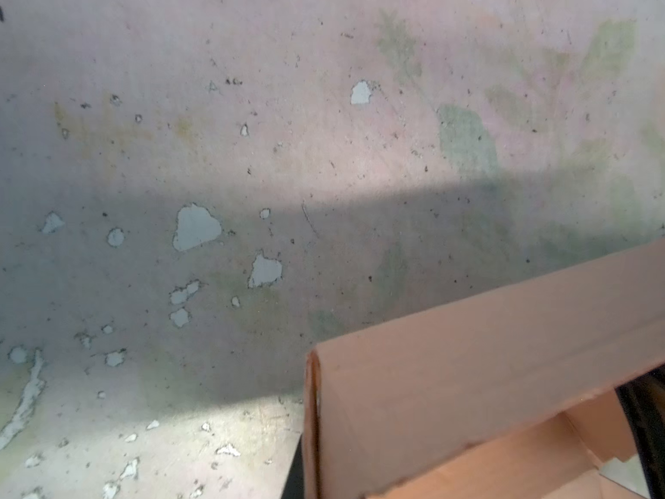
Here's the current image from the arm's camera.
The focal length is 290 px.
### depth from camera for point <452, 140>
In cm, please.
About 16.6 cm from the camera.

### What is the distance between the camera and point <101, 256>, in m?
The depth is 0.119 m.

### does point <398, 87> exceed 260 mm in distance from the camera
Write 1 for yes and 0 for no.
0

